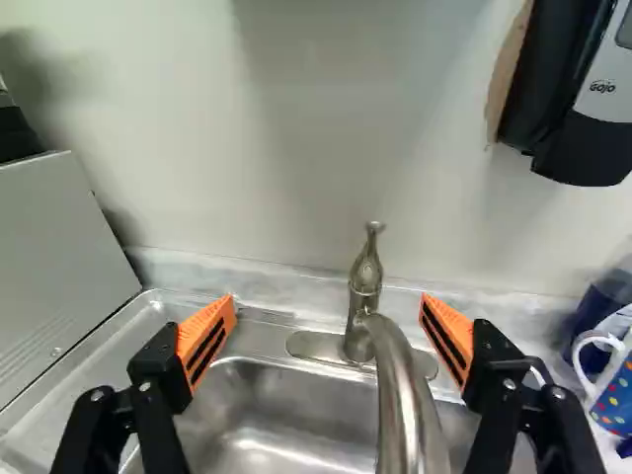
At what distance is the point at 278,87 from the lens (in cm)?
31.8

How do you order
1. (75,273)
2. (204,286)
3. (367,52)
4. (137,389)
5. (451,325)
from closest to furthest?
(137,389), (451,325), (367,52), (75,273), (204,286)

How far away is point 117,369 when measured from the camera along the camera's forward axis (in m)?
0.391

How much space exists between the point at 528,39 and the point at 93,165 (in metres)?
0.698

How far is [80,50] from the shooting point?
0.339 metres

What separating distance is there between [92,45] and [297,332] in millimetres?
560

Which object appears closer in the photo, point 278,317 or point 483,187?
point 483,187

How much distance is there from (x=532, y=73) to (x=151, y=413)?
39.6 centimetres

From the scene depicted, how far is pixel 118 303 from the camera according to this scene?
0.466 m

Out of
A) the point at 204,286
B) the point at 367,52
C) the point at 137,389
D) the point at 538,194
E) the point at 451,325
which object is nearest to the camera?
the point at 137,389

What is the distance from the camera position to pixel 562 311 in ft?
1.239

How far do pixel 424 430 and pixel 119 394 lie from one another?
0.570 feet

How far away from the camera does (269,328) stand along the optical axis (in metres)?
0.465

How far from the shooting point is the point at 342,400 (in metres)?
0.395

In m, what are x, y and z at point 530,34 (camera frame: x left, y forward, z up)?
(-0.212, 0.231, 0.223)

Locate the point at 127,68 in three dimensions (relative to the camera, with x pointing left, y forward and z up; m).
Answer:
(0.295, 0.342, 0.270)

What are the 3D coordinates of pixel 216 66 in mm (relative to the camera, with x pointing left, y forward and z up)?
(149, 319, 251)

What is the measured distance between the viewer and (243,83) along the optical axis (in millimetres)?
324

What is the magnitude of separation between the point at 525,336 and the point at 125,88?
0.780 metres

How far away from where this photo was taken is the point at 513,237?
0.358 metres

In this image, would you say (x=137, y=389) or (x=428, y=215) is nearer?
(x=137, y=389)

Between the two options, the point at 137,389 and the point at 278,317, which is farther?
the point at 278,317

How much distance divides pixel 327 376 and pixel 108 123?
56.7 cm
